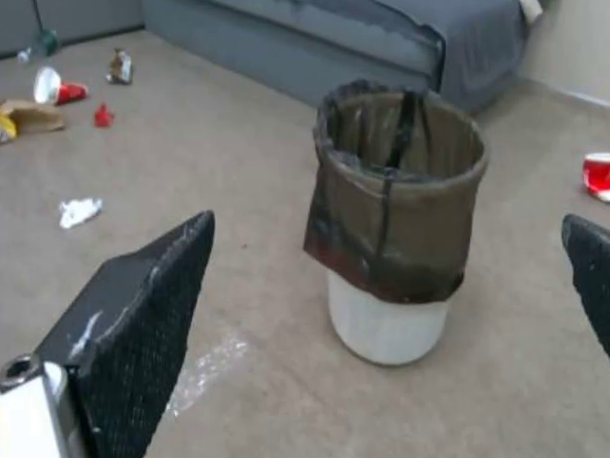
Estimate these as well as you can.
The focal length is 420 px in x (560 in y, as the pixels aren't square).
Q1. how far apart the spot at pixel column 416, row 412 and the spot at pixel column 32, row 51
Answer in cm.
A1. Approximately 166.2 centimetres

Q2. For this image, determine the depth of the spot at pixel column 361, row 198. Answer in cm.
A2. Approximately 50.4 centimetres

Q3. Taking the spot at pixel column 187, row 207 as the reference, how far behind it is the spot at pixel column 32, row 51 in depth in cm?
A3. Approximately 66.6 centimetres

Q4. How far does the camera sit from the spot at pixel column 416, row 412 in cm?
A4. Approximately 56.2 centimetres

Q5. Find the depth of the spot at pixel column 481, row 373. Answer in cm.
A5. Approximately 60.6 centimetres

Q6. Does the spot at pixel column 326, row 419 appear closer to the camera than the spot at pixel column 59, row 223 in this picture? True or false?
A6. True

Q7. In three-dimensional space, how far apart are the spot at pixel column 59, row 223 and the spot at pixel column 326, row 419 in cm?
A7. Approximately 63.2 centimetres

